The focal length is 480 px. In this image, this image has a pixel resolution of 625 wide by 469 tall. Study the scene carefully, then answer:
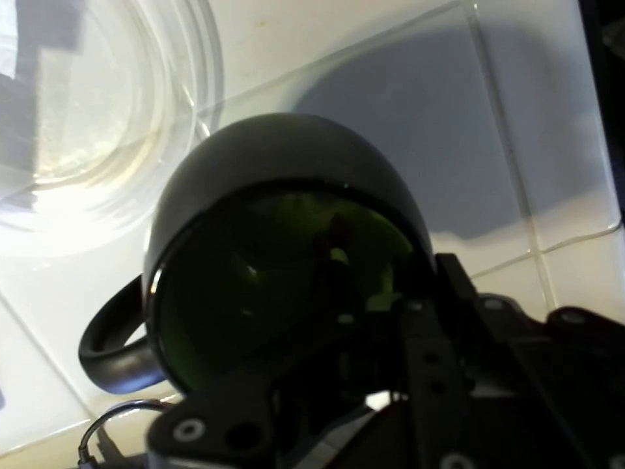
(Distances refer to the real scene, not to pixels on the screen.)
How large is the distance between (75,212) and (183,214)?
167mm

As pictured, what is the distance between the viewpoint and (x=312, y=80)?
25.1 centimetres

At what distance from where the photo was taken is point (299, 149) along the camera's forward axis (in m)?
0.15

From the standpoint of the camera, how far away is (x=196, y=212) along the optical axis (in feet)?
0.45

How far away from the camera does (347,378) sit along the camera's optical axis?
0.396 ft

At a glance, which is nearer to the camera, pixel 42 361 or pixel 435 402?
pixel 435 402

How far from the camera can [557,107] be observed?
253 millimetres

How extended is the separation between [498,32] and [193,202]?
7.47 inches

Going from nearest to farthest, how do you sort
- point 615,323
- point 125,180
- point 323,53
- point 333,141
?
point 615,323 → point 333,141 → point 323,53 → point 125,180

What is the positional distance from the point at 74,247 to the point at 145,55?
0.12 meters

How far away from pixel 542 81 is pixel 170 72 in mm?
195

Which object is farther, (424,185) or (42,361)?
(42,361)

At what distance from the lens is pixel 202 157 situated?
156mm

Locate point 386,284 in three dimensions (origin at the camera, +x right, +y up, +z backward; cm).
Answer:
(2.5, -1.7, -16.1)

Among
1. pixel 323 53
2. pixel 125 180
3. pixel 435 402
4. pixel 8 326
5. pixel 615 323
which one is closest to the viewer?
pixel 435 402

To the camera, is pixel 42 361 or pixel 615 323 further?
pixel 42 361

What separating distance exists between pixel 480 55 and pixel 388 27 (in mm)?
50

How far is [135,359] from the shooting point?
0.15m

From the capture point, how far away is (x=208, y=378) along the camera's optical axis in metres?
0.15

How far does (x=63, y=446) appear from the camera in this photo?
0.33 m

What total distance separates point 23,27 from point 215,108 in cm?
9.8

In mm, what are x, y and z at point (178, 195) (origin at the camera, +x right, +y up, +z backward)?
(-41, 12, -149)

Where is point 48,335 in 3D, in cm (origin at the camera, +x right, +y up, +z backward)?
(-16.2, -6.2, -30.4)
